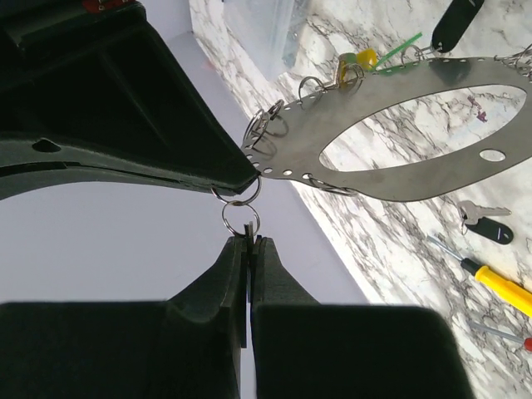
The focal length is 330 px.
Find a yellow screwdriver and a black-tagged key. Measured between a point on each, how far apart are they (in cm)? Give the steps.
Yellow screwdriver: pixel (516, 295), depth ≈ 31.6 cm
Black-tagged key: pixel (451, 24), depth ≈ 23.2 cm
Gap across the image ≈ 24.6 cm
Depth gap = 31.6 − 23.2 = 8.4 cm
Straight-line distance = √(gap across the image² + depth gap²) = √(24.6² + 8.4²) = 26.0 cm
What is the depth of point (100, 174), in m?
0.145
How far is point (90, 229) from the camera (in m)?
0.690
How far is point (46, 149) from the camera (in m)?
0.122
